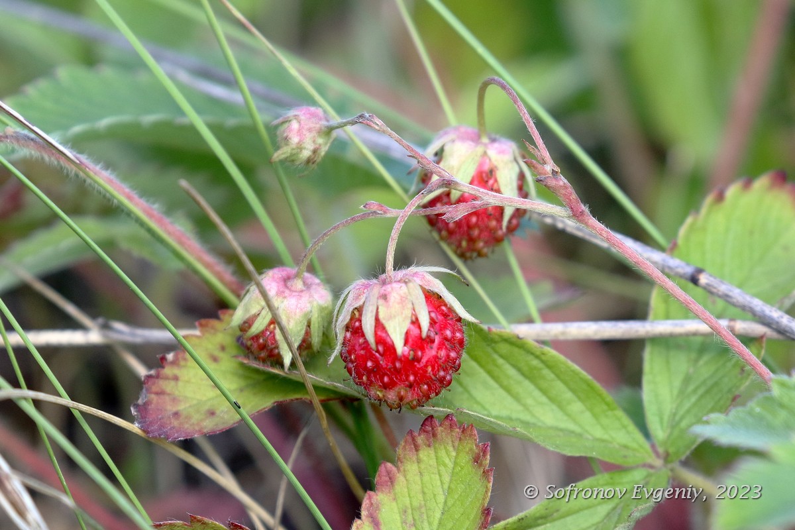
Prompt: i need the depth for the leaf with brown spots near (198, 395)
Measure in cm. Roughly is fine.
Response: 11 cm

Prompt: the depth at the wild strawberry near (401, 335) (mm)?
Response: 99 mm

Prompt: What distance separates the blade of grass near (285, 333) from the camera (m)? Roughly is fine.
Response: 0.10 m

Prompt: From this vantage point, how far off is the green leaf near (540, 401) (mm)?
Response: 111 mm

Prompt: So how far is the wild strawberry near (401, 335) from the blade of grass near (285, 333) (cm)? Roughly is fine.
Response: 1 cm

